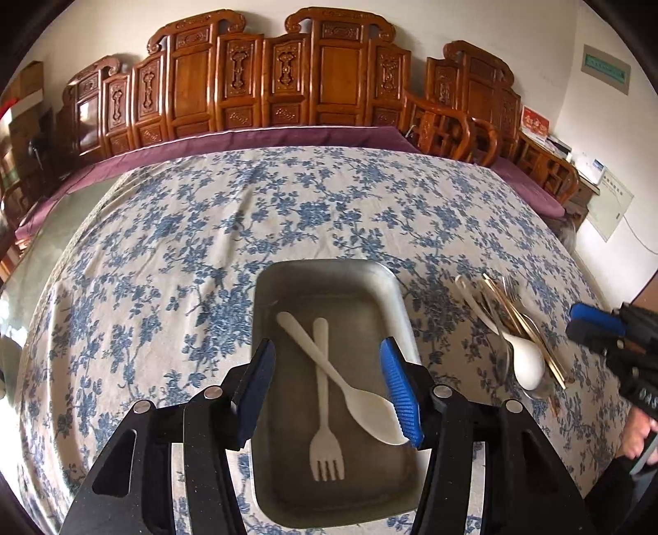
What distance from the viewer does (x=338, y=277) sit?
0.241 meters

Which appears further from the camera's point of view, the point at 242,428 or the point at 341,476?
the point at 341,476

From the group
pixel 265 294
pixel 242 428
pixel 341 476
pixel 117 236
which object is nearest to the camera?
pixel 242 428

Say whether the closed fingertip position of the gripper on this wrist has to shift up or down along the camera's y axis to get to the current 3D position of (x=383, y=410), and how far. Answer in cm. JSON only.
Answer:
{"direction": "down", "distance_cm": 7.2}

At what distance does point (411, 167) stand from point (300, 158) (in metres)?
0.246

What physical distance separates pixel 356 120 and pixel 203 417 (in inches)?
49.81

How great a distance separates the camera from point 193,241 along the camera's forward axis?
30.7 centimetres

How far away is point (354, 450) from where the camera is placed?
0.557 ft

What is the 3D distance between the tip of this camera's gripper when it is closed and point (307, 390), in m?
0.093

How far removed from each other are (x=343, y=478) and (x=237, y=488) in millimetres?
84

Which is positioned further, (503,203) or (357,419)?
(503,203)

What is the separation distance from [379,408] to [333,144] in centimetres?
89.0

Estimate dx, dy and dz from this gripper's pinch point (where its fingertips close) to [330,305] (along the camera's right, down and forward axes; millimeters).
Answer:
(2, -9, 126)

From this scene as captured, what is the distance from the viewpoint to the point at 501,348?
0.777 ft

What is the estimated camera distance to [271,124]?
997 mm

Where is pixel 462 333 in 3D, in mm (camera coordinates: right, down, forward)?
(148, 59, 248)

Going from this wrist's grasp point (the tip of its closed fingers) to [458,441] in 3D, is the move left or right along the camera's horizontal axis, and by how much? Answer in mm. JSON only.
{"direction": "right", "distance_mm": 36}

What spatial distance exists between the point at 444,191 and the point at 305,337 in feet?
1.374

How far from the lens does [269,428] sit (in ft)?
0.574

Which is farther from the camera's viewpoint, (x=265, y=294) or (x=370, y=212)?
(x=370, y=212)

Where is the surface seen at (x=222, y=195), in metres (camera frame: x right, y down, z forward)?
(-0.179, -0.143, 0.382)

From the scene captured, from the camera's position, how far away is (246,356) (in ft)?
0.708

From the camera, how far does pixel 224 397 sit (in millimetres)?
73

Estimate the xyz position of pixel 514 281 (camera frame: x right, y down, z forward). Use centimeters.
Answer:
(28.1, 0.2, 30.9)

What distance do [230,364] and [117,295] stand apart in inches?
7.52

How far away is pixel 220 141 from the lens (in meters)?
0.838

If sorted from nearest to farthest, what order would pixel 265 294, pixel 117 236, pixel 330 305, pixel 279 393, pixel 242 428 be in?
pixel 242 428, pixel 279 393, pixel 265 294, pixel 330 305, pixel 117 236
